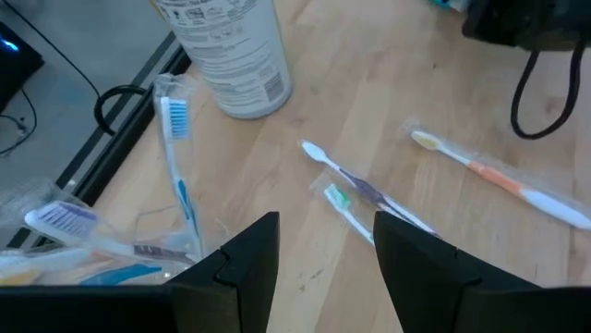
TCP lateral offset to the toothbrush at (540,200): Right: 8.6 inches
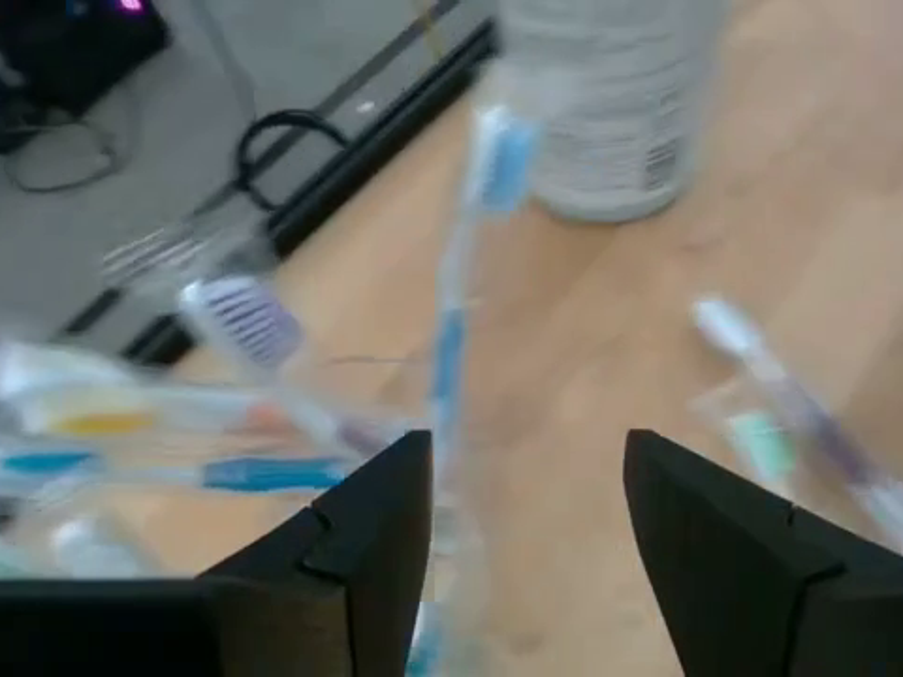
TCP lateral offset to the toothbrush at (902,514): Right: 6.4 inches
